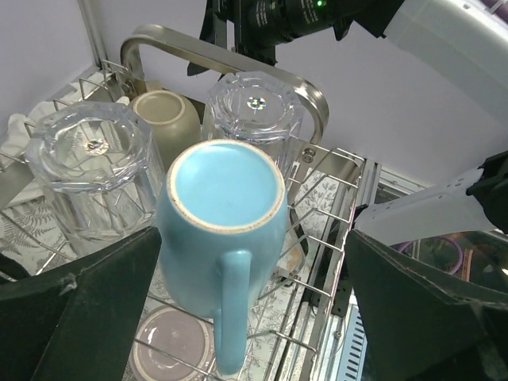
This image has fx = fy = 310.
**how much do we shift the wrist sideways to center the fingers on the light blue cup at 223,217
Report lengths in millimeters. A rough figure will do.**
11 left

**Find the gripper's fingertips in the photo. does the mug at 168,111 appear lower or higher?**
higher

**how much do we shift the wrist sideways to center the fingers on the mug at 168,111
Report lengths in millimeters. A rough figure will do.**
67 left

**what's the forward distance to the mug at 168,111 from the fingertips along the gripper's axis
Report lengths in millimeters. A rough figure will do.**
130

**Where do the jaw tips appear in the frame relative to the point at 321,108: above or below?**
below

